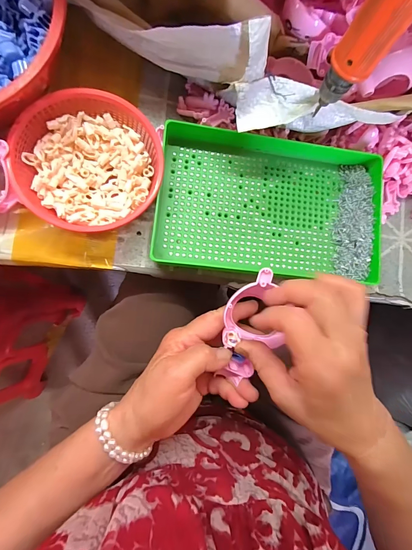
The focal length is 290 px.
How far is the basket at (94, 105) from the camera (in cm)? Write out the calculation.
Endpoints: (7, 159), (164, 159)
True size ~ 15.8 cm
Apparent size = 164 - 7 = 157 px
Depth = focal length * true size / apparent size = 290 * 15.8 / 157 = 29.2 cm
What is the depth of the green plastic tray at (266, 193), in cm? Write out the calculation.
Endpoints: (158, 193), (381, 219)
True size ~ 24.7 cm
Apparent size = sqrt((381 - 158)**2 + (219 - 193)**2) = 225 px
Depth = focal length * true size / apparent size = 290 * 24.7 / 225 = 31.8 cm
